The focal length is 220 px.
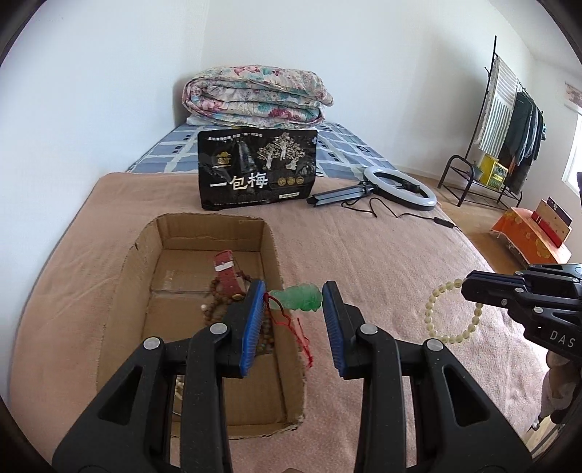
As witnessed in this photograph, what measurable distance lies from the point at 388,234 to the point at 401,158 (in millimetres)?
1698

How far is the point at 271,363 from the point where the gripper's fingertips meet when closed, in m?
0.132

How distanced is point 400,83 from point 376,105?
0.998ft

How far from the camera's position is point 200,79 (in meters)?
0.794

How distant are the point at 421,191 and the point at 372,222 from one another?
0.342 metres

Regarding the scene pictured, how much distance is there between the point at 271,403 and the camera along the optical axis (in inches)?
6.65

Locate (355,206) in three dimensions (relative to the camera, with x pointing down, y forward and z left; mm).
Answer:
(-53, 507, -150)

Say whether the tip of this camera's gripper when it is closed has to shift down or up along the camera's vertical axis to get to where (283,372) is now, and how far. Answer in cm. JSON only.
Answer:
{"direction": "down", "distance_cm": 10.5}

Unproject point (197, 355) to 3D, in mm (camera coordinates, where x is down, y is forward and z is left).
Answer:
(43, 62, 32)

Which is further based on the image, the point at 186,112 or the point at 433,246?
the point at 186,112

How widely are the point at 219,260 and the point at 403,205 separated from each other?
513mm

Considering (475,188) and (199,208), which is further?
(475,188)

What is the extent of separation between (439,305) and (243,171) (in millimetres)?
420

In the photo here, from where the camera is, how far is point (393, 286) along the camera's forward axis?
322 millimetres

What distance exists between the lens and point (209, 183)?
0.376m

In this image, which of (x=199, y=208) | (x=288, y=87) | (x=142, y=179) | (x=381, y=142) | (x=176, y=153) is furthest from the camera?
(x=381, y=142)

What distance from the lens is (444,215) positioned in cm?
57.2

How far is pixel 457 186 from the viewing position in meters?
1.881

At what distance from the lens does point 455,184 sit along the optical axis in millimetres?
1894

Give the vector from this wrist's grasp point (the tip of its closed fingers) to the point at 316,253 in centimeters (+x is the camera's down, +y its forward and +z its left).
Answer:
(0.5, 22.9, -4.0)

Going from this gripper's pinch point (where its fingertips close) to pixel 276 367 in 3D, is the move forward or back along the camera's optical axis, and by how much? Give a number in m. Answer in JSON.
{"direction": "forward", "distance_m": 0.072}

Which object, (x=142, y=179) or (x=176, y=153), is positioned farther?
(x=176, y=153)

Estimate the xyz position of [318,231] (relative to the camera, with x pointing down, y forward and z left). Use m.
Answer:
(0.005, 0.408, -0.049)

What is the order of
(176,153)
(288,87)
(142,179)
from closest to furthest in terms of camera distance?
(142,179) → (176,153) → (288,87)

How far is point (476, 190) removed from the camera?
1917 mm

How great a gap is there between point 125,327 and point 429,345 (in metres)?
0.252

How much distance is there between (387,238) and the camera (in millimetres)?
428
